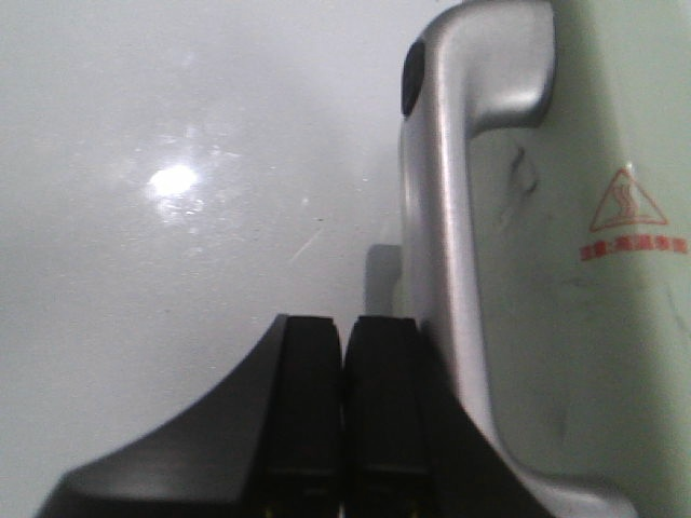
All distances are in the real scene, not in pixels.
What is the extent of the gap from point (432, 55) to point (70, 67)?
0.911 feet

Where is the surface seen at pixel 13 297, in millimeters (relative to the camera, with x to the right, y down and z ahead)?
(-169, 32, 272)

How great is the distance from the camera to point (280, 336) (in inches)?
4.10

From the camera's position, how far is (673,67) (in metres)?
0.134

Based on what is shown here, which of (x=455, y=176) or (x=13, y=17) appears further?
(x=13, y=17)

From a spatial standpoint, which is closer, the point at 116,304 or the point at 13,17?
the point at 116,304

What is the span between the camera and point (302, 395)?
3.48 inches

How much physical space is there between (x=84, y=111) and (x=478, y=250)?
258 mm

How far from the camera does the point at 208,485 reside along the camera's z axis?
0.063 metres

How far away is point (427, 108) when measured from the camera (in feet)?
0.421

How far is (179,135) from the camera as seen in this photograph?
0.324 meters

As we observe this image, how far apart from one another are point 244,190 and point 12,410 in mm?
161

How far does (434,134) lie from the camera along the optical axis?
12.5 cm

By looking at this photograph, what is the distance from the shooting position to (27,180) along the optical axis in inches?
11.57

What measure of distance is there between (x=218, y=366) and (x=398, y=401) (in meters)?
0.214

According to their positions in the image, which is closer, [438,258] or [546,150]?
[438,258]

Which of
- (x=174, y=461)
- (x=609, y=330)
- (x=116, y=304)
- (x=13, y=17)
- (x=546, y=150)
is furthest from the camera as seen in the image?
(x=13, y=17)

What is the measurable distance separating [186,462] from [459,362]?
0.191 ft

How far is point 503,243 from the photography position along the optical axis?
0.161 meters

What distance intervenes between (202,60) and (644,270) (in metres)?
0.306

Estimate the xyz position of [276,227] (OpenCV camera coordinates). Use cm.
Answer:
(-4.1, -0.5, 31.4)

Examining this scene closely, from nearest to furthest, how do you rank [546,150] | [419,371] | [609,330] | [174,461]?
[174,461], [419,371], [609,330], [546,150]

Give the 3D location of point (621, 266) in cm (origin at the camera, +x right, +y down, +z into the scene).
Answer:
(6.1, 0.7, 11.8)
